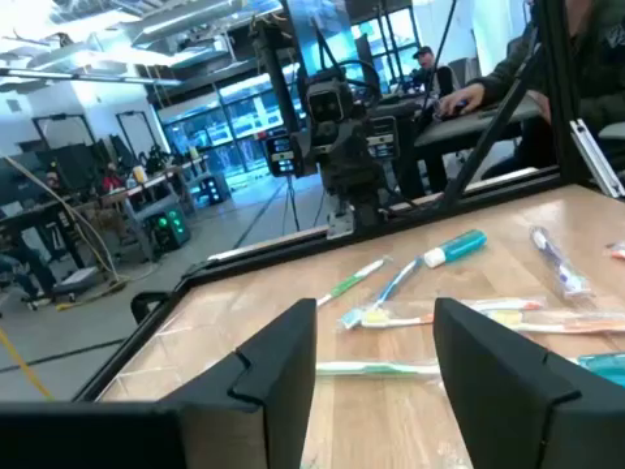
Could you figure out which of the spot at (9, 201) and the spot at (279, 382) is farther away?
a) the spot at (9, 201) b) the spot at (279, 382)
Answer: a
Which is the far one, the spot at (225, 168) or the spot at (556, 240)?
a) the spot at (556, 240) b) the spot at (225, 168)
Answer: b
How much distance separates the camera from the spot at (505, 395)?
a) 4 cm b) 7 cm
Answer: b
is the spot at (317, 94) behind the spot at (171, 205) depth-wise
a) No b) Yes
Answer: a
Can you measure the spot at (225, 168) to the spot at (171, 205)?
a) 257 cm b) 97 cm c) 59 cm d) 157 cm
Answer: b
